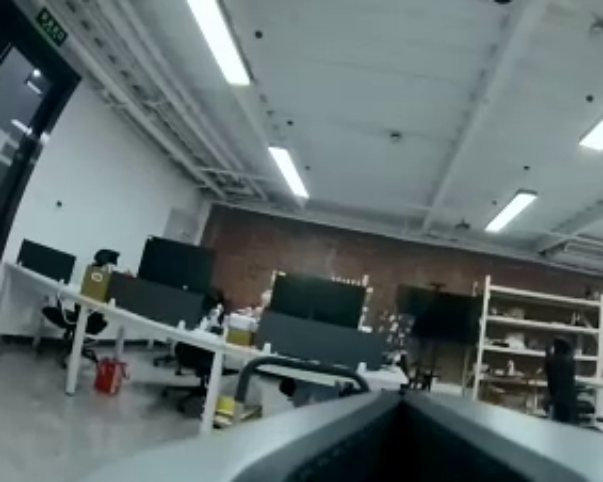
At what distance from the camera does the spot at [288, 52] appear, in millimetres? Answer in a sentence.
From the viewpoint of this photo, the spot at [288, 52] is 2287 mm away.
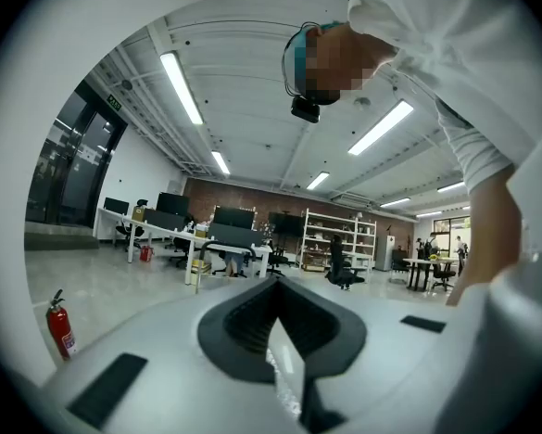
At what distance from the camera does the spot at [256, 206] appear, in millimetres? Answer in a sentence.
From the viewpoint of this photo, the spot at [256, 206] is 4723 mm away.
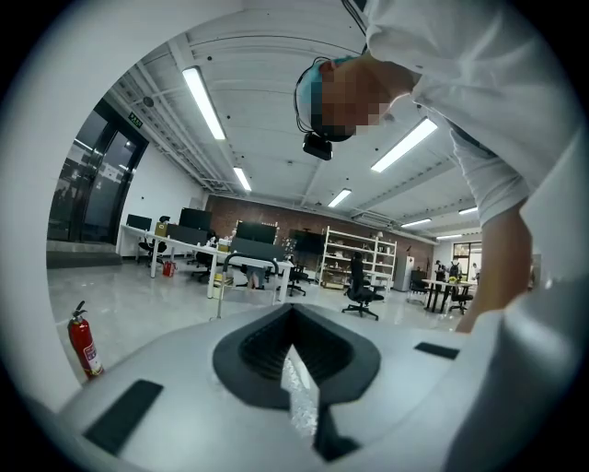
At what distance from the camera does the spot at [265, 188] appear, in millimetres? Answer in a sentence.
From the viewpoint of this photo, the spot at [265, 188] is 4490 mm away.
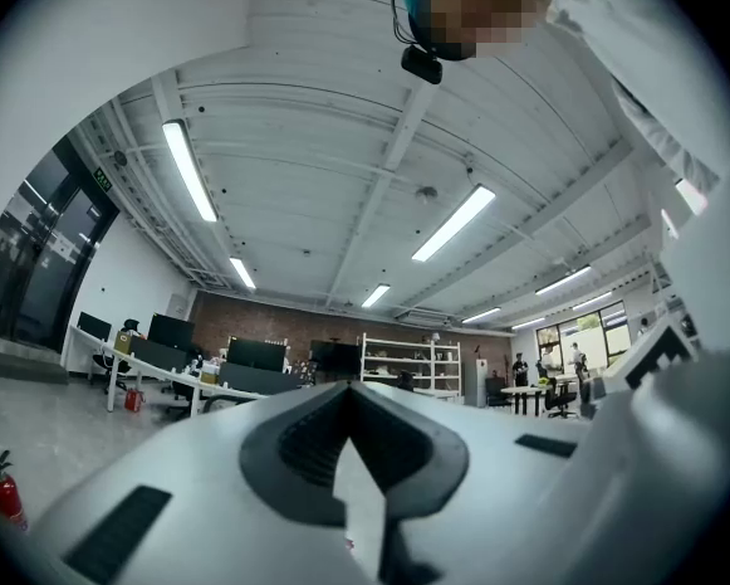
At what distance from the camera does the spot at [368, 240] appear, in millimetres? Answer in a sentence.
From the viewpoint of this photo, the spot at [368, 240] is 2627 mm away.
